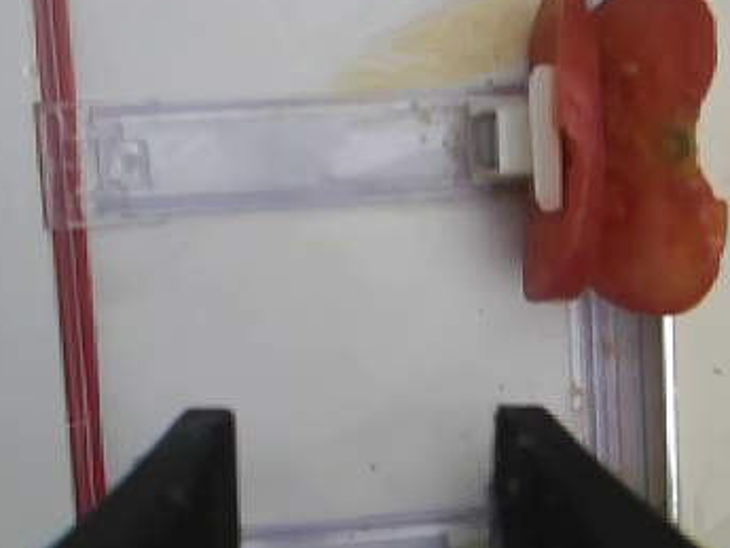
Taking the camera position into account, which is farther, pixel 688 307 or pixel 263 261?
pixel 263 261

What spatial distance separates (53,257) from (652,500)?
21.0 cm

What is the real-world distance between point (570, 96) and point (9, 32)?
17.3cm

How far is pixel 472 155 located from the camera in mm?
325

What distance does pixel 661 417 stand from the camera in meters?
0.341

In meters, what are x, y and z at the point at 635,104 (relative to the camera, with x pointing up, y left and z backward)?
(0.047, -0.074, -0.284)

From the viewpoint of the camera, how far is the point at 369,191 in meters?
0.333

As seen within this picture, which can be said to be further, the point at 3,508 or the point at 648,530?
the point at 3,508

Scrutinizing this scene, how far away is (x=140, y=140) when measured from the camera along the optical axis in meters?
0.326

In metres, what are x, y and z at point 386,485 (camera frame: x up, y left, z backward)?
(-0.070, -0.007, -0.346)

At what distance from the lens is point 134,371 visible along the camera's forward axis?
336 mm

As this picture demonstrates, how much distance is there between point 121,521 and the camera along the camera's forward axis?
9.0 centimetres

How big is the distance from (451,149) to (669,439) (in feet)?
0.384

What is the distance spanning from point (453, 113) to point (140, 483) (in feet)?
0.815

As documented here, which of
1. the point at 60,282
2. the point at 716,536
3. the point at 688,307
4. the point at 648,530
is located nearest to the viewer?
the point at 648,530

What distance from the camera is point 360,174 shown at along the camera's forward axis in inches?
13.07

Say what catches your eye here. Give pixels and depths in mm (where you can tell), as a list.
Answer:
- tomato slices [627,144]: 288 mm
- clear plastic rail [284,159]
- red strip [58,144]: 325 mm

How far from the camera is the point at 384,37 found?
32.7 centimetres
